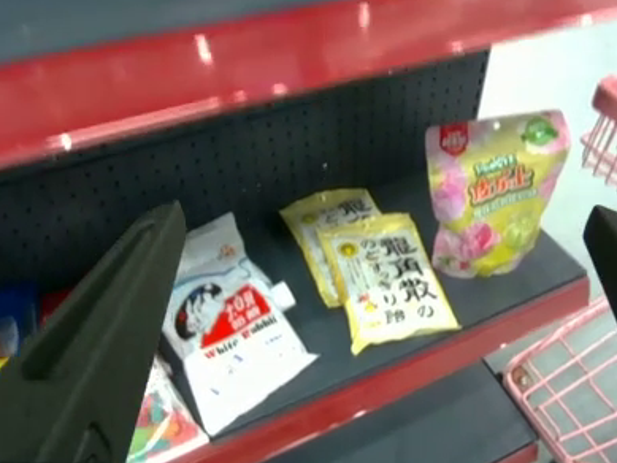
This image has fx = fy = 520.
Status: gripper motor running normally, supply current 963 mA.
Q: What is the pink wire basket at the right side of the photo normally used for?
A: It is normally used for holding or carrying items, such as shopping.
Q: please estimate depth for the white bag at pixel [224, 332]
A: 0.573 meters
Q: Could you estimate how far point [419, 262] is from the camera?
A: 0.649 meters
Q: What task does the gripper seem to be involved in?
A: It seems to be picking or arranging packaged sweets on a store-style shelf.
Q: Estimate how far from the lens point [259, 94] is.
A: 0.273 meters
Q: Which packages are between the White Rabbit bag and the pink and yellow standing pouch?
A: Two yellow packages with black Japanese writing are between them.
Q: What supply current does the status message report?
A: The reported supply current is 963 mA.
